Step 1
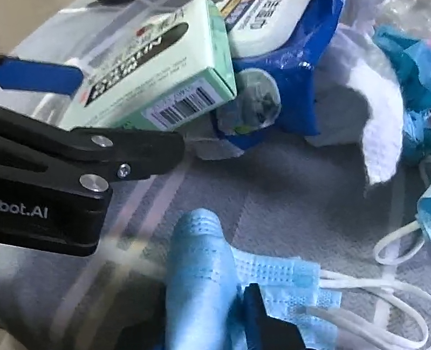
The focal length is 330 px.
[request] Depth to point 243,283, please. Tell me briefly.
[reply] Estimated at 11.9 cm.
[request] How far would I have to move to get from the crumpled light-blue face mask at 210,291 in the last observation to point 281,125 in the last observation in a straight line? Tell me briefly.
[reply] ~6.9 cm
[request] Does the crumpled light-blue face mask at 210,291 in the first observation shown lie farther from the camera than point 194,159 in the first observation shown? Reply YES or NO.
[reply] NO
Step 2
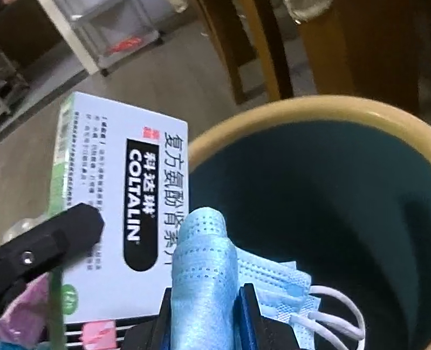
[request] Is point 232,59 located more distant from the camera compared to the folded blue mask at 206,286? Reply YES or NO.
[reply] YES
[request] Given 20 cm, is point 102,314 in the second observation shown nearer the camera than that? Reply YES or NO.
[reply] YES
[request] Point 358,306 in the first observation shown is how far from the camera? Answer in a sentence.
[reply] I'd say 12.5 cm.
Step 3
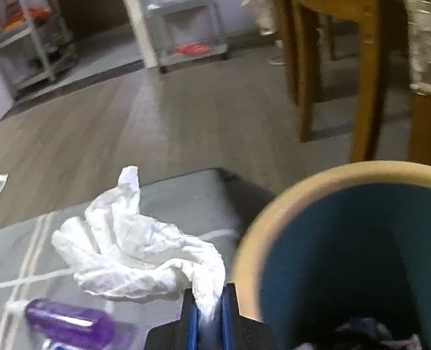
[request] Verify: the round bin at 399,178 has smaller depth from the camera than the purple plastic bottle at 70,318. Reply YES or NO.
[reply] NO
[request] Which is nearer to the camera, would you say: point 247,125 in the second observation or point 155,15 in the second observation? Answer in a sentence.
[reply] That's point 247,125 in the second observation.
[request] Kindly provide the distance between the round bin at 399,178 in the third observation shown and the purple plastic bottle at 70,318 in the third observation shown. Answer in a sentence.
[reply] It's about 31.6 cm.
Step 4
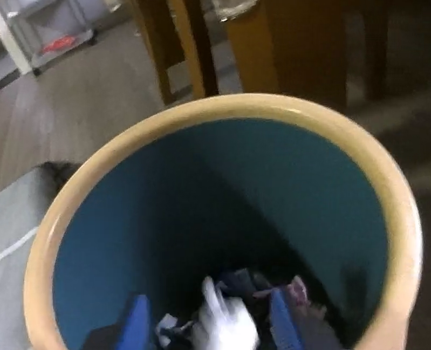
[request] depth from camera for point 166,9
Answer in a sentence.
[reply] The camera is 77.0 cm from point 166,9.
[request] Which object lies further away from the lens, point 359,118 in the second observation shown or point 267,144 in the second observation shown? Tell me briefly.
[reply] point 267,144 in the second observation shown
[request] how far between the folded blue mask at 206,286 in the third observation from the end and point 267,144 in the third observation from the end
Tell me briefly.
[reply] Approximately 22.0 cm.
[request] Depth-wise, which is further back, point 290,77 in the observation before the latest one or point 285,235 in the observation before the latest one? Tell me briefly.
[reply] Farther: point 290,77 in the observation before the latest one
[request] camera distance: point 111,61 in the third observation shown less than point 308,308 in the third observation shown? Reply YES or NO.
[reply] NO
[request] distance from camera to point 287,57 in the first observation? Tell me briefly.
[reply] Around 12.1 cm.
